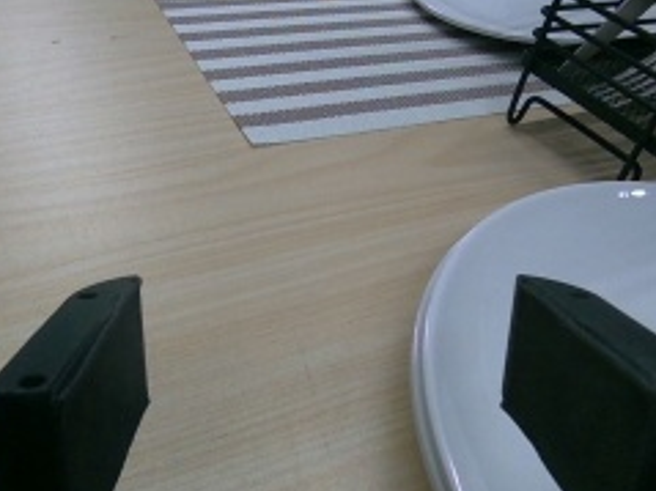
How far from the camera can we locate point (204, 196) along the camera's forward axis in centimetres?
21.8

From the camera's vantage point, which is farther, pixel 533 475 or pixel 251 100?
pixel 251 100

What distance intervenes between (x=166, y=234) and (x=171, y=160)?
4.5 centimetres

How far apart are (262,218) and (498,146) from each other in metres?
0.122

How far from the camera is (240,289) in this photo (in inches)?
7.28

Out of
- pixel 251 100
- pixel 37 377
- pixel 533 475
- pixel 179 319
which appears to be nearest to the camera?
pixel 37 377

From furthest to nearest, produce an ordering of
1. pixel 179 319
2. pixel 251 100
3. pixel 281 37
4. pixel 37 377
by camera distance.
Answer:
pixel 281 37 > pixel 251 100 > pixel 179 319 > pixel 37 377

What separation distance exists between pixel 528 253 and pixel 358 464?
3.48 inches

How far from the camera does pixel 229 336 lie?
17.1cm

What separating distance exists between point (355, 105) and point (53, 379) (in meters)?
0.238

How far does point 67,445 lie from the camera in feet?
0.218

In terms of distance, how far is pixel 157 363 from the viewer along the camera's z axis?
0.523 ft

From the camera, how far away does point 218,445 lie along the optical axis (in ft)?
0.471

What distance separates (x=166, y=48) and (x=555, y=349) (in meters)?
0.274

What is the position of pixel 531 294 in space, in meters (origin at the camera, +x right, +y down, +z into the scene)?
(0.031, 0.008, 0.093)

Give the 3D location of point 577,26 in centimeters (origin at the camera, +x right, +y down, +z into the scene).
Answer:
(10.6, -9.3, 26.8)

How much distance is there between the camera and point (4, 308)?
0.165 metres

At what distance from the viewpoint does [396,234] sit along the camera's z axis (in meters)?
0.217

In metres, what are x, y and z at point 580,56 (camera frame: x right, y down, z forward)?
(0.108, -0.082, 0.270)

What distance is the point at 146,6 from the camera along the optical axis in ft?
1.129

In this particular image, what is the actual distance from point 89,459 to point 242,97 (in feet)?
0.740

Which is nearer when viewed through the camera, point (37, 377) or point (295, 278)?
point (37, 377)

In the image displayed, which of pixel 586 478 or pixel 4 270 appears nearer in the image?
pixel 586 478
